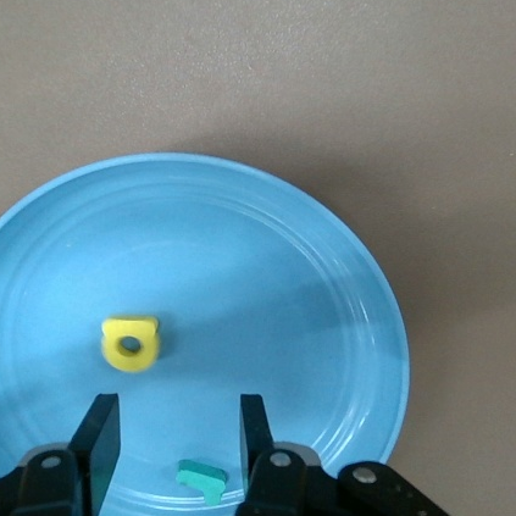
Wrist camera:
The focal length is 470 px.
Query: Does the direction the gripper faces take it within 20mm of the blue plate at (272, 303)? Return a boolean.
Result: False
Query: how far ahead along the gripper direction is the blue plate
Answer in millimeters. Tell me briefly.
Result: Close to 46mm.
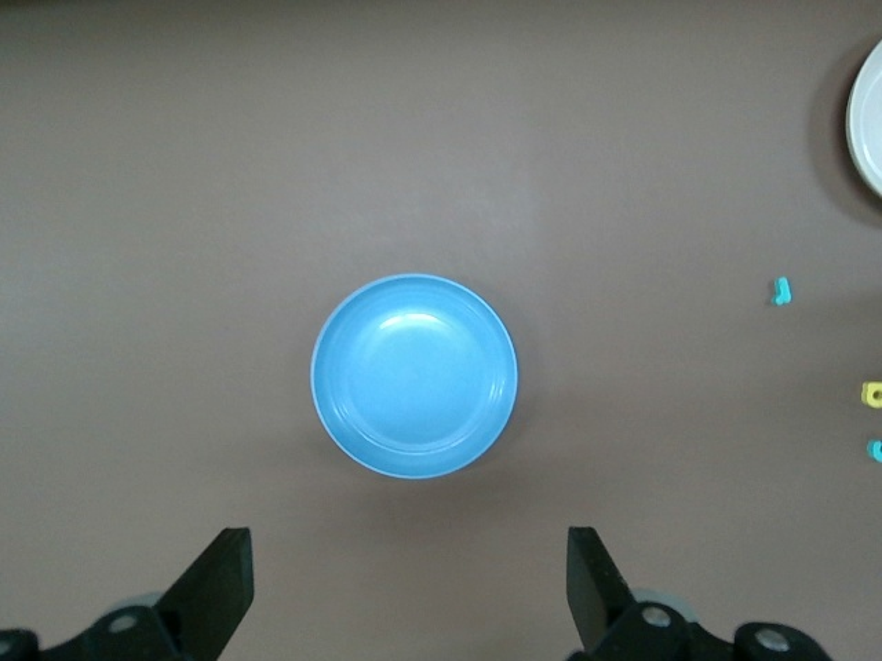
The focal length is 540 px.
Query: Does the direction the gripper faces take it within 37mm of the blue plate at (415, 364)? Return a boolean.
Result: True
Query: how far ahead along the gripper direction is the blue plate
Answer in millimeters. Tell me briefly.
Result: Close to 367mm.
